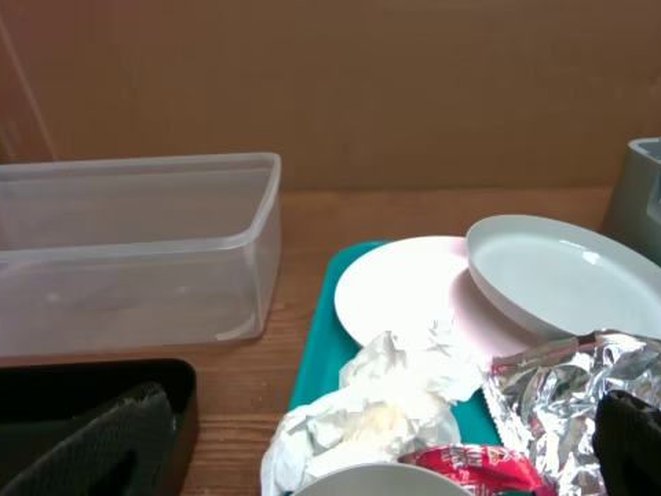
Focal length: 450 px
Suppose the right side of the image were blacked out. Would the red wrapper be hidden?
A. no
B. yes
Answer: B
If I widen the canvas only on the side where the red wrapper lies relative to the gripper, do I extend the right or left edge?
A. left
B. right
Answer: B
